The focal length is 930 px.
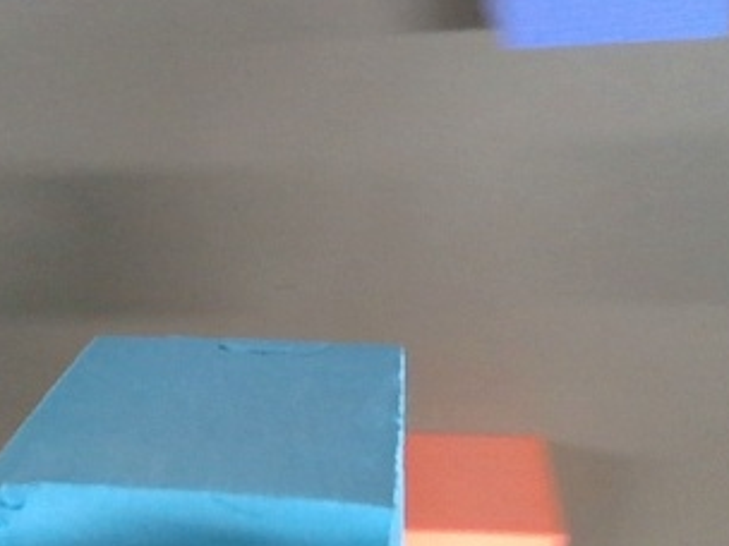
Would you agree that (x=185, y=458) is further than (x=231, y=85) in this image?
No

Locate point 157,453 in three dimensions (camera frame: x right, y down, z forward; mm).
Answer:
(-31, 27, 138)

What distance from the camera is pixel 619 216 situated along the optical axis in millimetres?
352

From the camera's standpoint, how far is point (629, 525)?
0.42 metres

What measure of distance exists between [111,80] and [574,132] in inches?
6.61

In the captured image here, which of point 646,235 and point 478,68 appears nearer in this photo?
point 478,68

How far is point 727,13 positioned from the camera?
0.847ft

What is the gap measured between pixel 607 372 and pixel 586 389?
0.037 feet

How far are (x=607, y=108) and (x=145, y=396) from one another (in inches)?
8.98

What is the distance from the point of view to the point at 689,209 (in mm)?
350

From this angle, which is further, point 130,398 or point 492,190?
point 492,190

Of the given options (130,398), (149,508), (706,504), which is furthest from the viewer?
(706,504)

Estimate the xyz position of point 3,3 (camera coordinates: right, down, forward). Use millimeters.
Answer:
(-129, -97, 320)

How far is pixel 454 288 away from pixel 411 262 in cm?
2.0

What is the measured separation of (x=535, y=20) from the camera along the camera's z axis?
0.26 m

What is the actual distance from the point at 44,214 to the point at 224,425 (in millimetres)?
241

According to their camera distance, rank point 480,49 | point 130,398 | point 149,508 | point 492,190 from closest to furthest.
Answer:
point 149,508, point 130,398, point 480,49, point 492,190

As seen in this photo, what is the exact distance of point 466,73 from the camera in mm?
328

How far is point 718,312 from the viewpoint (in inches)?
14.54

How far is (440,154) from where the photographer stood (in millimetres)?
343

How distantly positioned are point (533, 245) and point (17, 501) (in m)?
0.26

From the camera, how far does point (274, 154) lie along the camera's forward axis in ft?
1.13

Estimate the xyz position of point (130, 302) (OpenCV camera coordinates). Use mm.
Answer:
(-97, 12, 377)
